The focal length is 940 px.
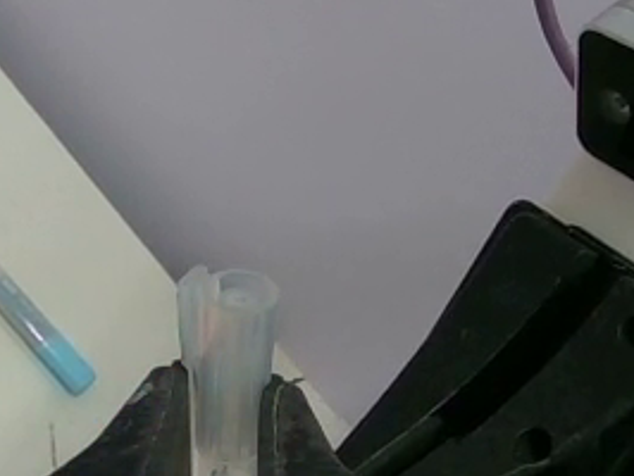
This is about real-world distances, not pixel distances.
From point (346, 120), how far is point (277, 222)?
115 mm

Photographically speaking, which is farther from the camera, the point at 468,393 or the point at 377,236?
the point at 377,236

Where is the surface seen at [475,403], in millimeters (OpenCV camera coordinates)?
(36, 38, 216)

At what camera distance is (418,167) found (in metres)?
0.764

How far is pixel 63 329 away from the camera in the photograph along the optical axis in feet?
2.271

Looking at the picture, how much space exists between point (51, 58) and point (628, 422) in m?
0.720

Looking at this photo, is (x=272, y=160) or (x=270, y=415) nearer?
(x=270, y=415)

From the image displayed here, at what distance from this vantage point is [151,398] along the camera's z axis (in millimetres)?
129

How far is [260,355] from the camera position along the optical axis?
0.462 feet

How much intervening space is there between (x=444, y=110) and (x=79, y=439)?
1.213 ft

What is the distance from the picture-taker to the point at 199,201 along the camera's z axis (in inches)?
33.00

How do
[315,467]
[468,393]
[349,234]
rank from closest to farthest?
[315,467] → [468,393] → [349,234]

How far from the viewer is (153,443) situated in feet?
0.356

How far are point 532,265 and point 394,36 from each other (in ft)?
1.739

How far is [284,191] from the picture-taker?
0.808m

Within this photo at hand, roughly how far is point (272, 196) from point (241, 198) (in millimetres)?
29

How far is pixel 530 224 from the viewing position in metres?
0.227

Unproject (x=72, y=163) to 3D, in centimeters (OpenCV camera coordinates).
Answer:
(-21.2, -6.4, 80.4)

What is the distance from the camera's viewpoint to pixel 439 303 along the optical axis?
0.805 meters

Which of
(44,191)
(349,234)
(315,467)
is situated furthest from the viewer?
(349,234)

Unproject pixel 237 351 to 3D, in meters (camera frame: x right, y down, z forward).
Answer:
(-0.012, 0.017, 0.136)

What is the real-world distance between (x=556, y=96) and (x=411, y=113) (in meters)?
0.111
